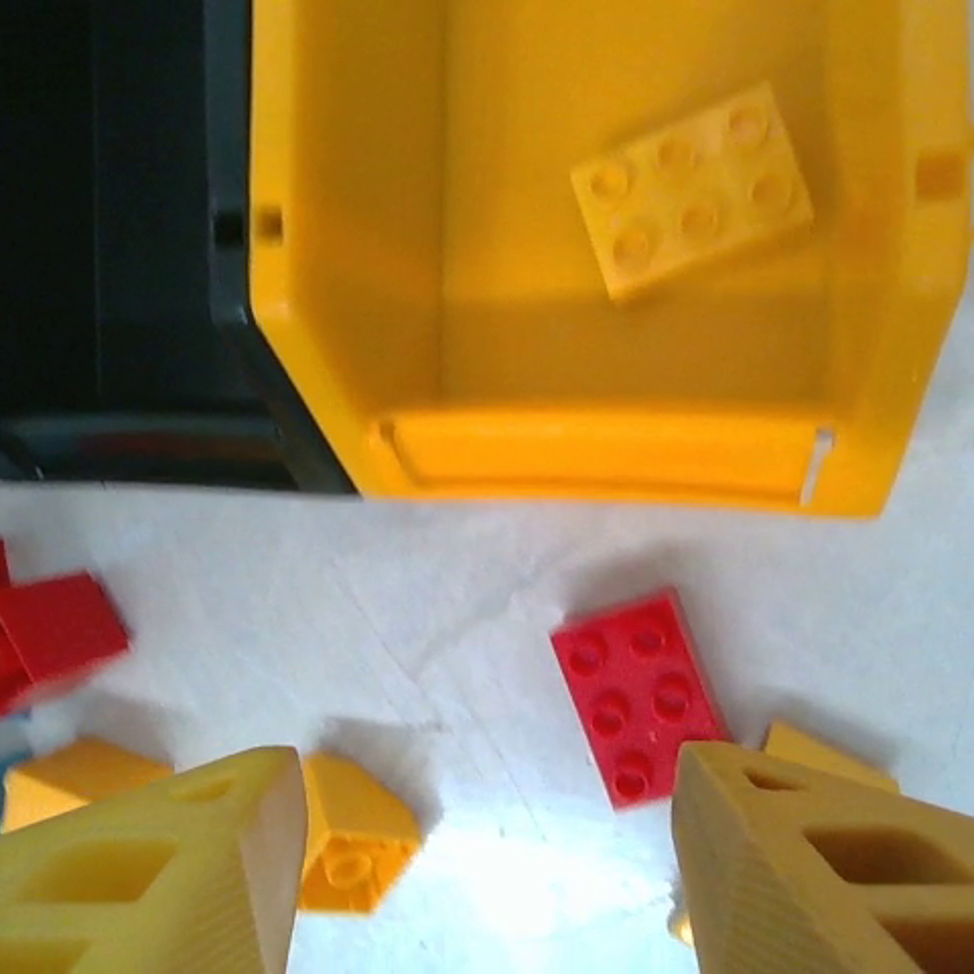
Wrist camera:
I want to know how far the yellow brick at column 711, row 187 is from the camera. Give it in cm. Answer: 17.9 centimetres
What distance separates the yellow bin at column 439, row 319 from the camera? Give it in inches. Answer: 8.6 inches
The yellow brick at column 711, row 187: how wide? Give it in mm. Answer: 31 millimetres
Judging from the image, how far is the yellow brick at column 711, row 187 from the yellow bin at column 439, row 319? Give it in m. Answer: 0.077 metres
